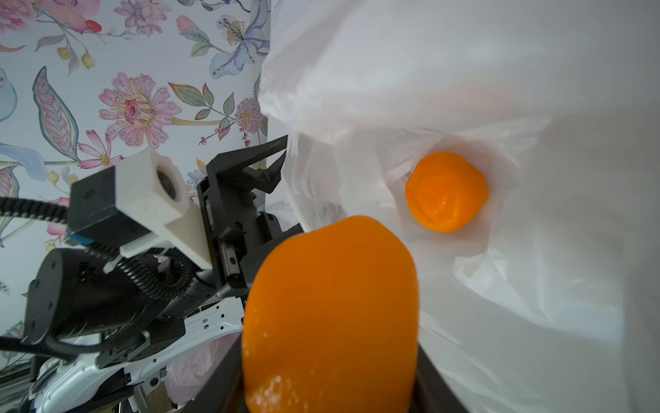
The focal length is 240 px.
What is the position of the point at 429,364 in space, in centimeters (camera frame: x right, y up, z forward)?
(2.9, -4.2, 7.1)

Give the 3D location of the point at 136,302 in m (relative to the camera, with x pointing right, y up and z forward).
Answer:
(-0.152, -0.070, 0.182)

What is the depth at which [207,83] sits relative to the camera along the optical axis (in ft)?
1.878

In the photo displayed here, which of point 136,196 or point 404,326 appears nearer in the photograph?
point 404,326

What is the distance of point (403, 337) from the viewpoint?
69 millimetres

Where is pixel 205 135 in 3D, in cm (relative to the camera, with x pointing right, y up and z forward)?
(-33.5, 17.8, 60.8)

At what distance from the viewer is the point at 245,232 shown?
0.647 ft

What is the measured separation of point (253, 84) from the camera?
2.105 feet

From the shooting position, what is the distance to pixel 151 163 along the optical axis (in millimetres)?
122

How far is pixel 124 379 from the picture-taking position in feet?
1.069

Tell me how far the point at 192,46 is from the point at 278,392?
0.691 meters

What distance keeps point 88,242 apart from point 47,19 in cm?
57.4

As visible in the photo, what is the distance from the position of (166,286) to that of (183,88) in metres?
0.541

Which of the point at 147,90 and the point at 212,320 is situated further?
the point at 147,90

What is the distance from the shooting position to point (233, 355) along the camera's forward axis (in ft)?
0.240

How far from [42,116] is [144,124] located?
15.8 cm

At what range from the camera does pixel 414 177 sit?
240 mm

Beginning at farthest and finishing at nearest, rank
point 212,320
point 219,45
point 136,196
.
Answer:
1. point 219,45
2. point 212,320
3. point 136,196

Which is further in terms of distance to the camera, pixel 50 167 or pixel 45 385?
pixel 50 167

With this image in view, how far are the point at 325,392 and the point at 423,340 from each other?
301 mm

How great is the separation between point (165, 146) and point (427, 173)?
0.611 meters

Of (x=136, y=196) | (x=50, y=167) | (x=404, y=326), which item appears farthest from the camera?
(x=50, y=167)

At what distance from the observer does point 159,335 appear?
22.4cm
